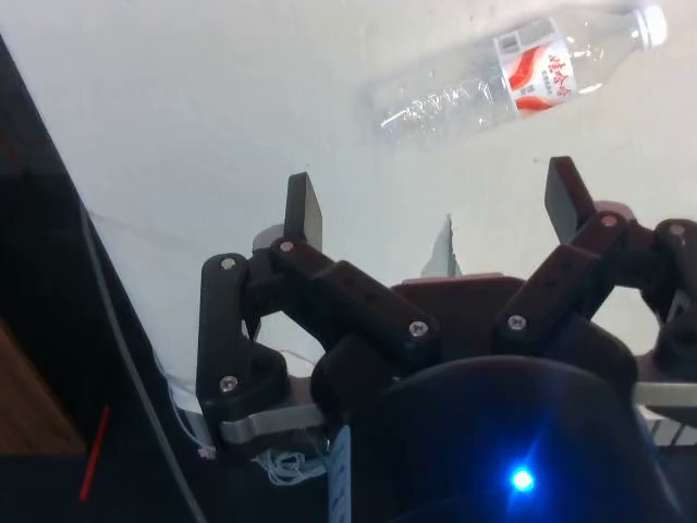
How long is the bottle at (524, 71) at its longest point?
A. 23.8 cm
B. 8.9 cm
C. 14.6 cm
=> A.
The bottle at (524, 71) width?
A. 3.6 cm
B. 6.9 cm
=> B.
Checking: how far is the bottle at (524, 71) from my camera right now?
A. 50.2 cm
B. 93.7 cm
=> A.
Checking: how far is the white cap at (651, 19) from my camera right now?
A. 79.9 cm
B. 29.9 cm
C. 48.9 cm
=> C.
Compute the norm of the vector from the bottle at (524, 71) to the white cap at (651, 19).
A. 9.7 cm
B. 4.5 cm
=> A.
